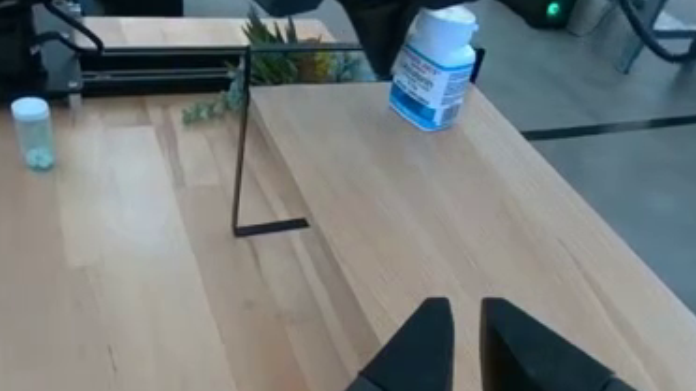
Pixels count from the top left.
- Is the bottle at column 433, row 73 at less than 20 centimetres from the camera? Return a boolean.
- False
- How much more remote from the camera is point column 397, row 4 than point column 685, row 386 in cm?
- About 9.5 centimetres.
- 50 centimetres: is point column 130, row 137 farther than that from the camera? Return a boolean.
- True
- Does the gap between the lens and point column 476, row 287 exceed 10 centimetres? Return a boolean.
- True
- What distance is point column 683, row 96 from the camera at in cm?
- I'd say 319.5 centimetres.
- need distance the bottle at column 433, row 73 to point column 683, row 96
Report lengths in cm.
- Approximately 332.6 centimetres.
